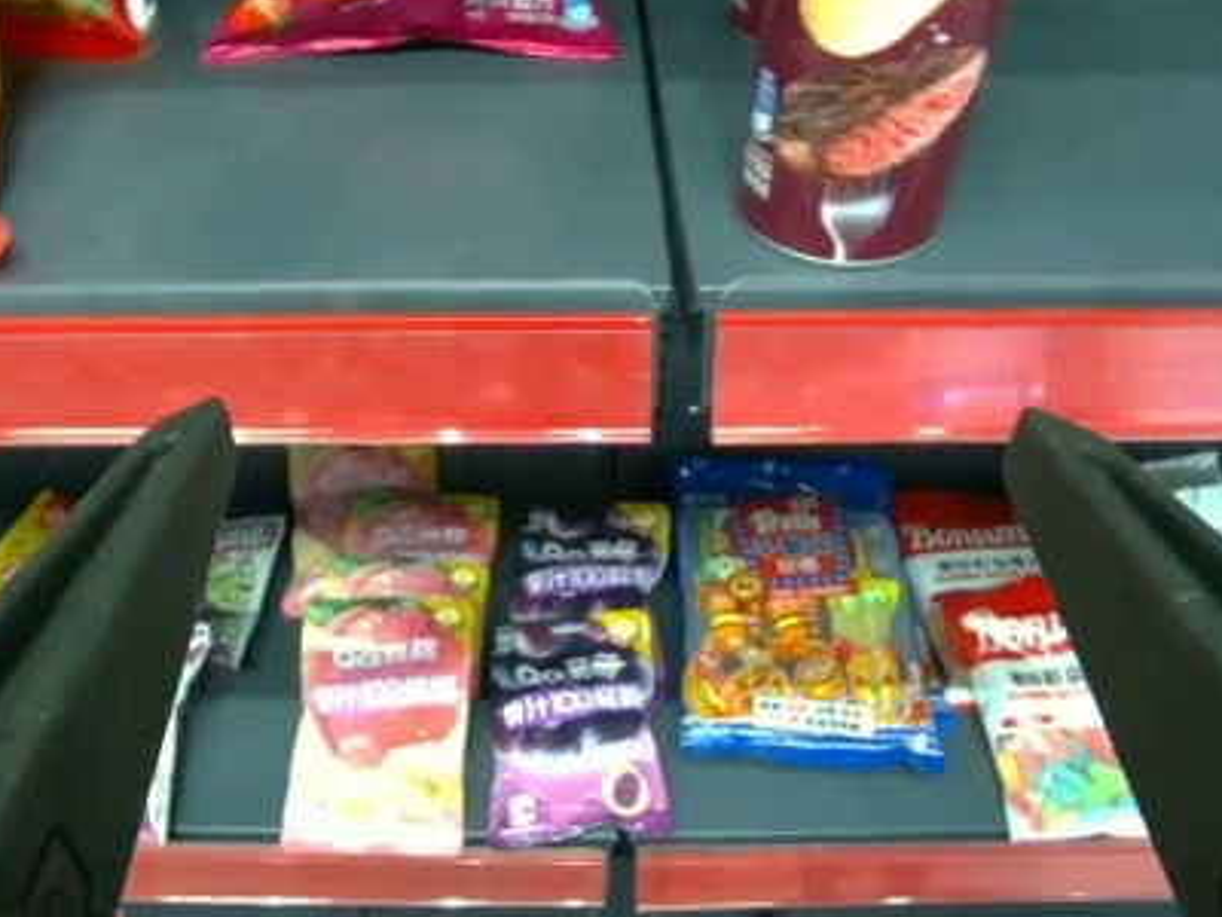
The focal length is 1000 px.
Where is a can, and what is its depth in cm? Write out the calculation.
Pixel: (881, 7)
Edges: (758, 60), (972, 99)
Size in pixels = √((972 - 758)² + (99 - 60)²) = 218 px
Physical size ≈ 5.9 cm
Depth = focal length · physical size / size in pixels = 1000 · 5.9 / 218 = 27.1 cm
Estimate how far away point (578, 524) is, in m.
0.746
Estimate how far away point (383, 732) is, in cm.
63.3
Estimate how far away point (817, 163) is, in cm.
28.6
